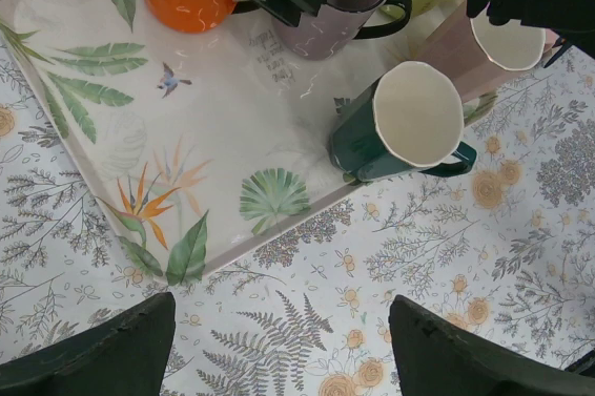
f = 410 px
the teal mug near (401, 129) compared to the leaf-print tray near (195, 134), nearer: teal mug
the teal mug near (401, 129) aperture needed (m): 0.103
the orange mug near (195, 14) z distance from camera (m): 0.365
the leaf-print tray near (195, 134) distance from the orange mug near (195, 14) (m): 0.106
